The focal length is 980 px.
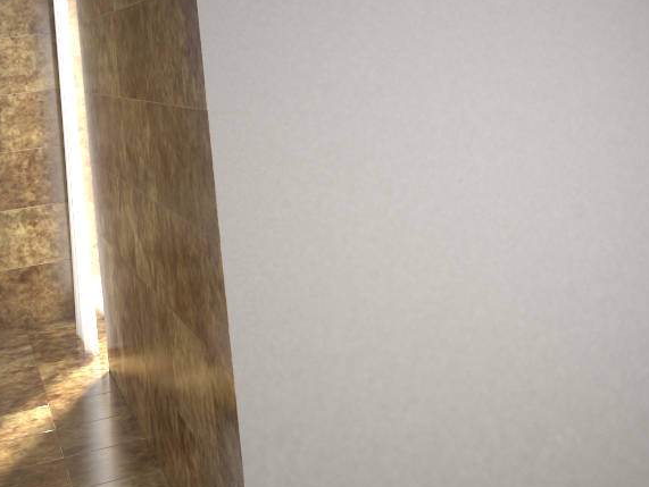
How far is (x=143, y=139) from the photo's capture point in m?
3.65

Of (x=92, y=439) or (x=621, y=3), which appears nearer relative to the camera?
(x=621, y=3)

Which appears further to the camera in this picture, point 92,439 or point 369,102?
point 92,439

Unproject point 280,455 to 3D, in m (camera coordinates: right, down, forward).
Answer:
(-0.12, 0.55, 2.92)

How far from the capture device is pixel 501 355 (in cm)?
313

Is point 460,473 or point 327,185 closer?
point 327,185

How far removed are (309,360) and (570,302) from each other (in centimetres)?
85

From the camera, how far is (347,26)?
2.80m

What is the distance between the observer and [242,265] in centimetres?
280

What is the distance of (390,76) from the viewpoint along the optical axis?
9.41 feet

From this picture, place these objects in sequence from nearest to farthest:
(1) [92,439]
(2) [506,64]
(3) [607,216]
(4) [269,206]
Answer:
(4) [269,206]
(2) [506,64]
(3) [607,216]
(1) [92,439]

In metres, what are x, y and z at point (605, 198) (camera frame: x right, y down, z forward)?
(0.87, -0.15, 3.19)

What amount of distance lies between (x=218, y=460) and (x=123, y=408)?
1798 mm

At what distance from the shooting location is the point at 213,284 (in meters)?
2.91

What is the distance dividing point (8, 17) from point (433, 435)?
4.18m

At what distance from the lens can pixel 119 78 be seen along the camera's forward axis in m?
3.99

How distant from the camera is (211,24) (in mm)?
2653

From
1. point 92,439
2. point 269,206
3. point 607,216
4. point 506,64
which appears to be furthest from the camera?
point 92,439

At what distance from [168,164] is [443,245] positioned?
93cm

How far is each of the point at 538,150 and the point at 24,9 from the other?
4.08 meters

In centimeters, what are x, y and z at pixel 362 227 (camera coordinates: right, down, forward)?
(11, -5, 291)

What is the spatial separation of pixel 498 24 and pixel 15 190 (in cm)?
409

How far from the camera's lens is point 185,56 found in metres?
2.84
